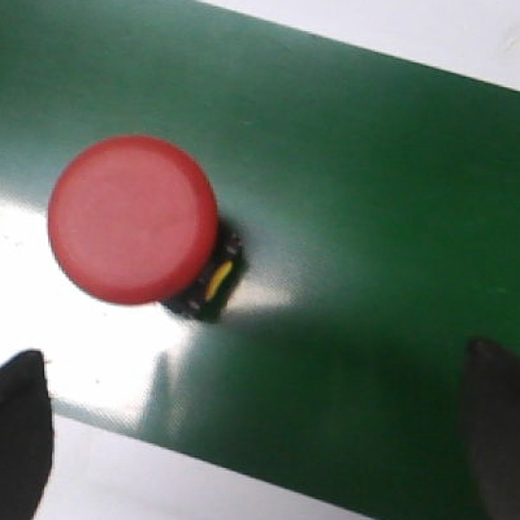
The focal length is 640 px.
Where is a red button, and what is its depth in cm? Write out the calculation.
Location: (133, 215)
Edges: (48, 220), (217, 220)
Size in the image = 217 − 48 = 169 px
True size ≈ 3.6 cm
Depth = focal length × true size ÷ size in the image = 640 × 3.6 ÷ 169 = 13.6 cm
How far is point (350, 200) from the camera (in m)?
0.216
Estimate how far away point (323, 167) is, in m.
0.218
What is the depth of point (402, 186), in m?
0.217
